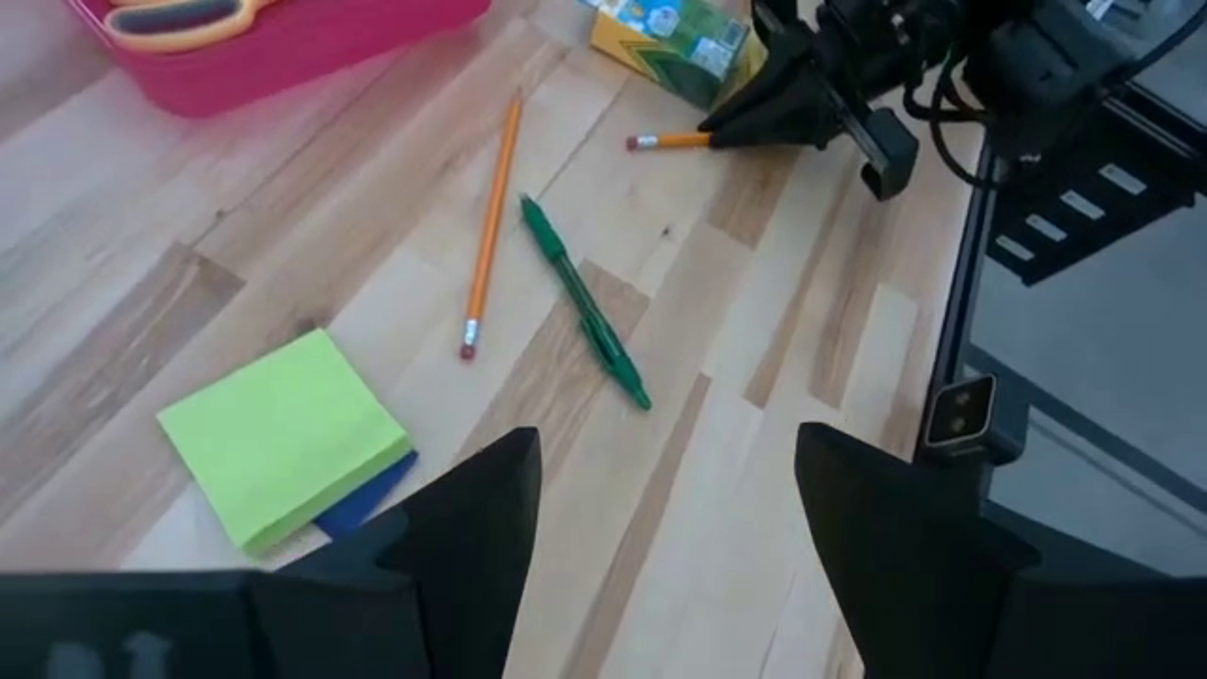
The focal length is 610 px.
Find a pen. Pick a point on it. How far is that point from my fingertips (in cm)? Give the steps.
Where the fingertips would meet: pixel (666, 453), depth ≈ 11.0 cm
Pen: pixel (600, 336), depth ≈ 33.9 cm
Forward = object depth - fingertip depth = 33.9 - 11.0 = 22.9 cm
Right of the fingertips ≈ -1.5 cm
Down from the fingertips ≈ -2.5 cm
Distance = √(forward² + right² + down²) = √(22.9² + (-1.5)² + (-2.5)²) = 23.1 cm
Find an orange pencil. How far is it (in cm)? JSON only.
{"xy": [513, 112], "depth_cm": 38.9}
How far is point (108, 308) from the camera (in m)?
0.28
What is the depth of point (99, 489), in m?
0.25
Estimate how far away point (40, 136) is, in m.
0.30
